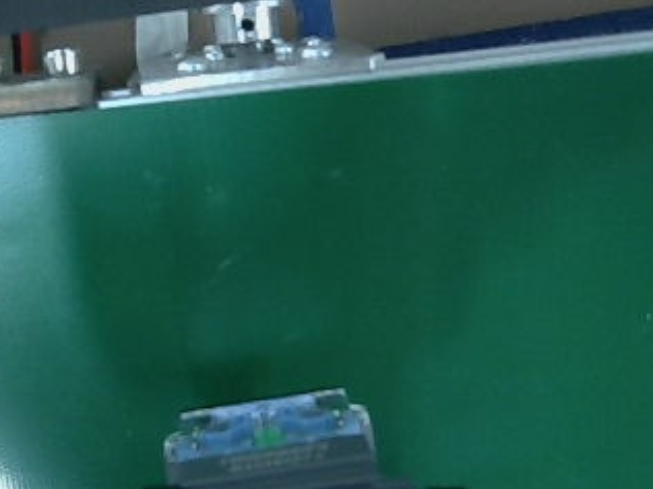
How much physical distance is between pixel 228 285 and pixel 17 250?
41mm

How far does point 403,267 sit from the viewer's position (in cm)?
19.2

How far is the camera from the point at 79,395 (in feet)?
0.622

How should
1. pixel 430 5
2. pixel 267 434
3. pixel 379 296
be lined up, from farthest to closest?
pixel 430 5, pixel 379 296, pixel 267 434

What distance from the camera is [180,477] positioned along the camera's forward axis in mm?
161

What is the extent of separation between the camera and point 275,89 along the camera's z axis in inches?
7.05

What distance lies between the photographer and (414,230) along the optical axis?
0.623 feet

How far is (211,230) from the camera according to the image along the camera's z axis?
0.184 metres

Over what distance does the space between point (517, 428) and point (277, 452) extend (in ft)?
0.201

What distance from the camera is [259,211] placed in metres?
0.185

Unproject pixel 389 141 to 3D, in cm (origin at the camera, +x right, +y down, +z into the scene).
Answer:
(1.2, -2.0, 18.5)

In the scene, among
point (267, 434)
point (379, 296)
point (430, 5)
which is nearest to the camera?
point (267, 434)

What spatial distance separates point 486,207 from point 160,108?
0.217 ft

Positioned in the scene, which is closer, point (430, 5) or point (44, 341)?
point (44, 341)

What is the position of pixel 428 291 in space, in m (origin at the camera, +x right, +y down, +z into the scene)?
(0.020, 0.009, 0.194)

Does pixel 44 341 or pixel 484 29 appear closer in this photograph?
pixel 44 341

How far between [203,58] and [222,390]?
6.8cm

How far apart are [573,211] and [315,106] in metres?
0.055

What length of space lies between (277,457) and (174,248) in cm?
4.6

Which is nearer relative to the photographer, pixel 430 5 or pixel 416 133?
pixel 416 133

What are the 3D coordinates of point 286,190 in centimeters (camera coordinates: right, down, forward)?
(-0.8, -1.0, 18.4)

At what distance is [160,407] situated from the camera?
193mm

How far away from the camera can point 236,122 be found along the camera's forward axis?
0.589ft
